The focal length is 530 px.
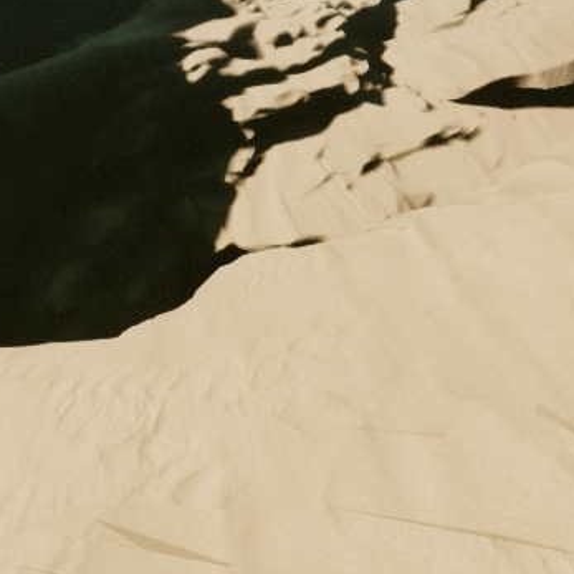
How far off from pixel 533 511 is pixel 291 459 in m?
1.59

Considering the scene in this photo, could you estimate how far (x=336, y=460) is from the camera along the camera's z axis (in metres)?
3.91

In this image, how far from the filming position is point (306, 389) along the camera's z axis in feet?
16.1

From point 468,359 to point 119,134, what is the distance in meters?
12.4

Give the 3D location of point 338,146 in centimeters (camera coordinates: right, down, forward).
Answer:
(125, -364, 1332)

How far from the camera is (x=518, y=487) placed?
3.33m

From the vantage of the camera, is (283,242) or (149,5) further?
(149,5)

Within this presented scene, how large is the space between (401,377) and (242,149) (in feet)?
33.0

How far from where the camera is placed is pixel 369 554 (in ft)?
10.5

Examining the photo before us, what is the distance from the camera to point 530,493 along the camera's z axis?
327cm

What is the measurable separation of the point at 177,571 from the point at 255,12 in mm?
15593

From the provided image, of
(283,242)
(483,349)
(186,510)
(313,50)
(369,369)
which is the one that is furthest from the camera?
(313,50)

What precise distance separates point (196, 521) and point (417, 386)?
1978 millimetres

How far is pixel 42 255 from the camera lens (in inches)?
535

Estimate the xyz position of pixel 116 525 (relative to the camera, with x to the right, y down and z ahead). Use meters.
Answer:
(-1.31, 1.77, 4.10)

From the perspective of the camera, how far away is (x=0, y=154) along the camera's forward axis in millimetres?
14050

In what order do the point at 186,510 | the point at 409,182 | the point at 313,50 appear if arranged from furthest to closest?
1. the point at 313,50
2. the point at 409,182
3. the point at 186,510

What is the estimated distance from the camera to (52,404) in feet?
19.3

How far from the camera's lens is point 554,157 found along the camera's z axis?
735 cm

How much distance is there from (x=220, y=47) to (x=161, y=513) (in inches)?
514

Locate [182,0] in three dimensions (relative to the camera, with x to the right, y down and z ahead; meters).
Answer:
(-3.17, -8.70, 14.93)

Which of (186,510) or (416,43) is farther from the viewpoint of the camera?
(416,43)

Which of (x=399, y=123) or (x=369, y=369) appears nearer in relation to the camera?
(x=369, y=369)
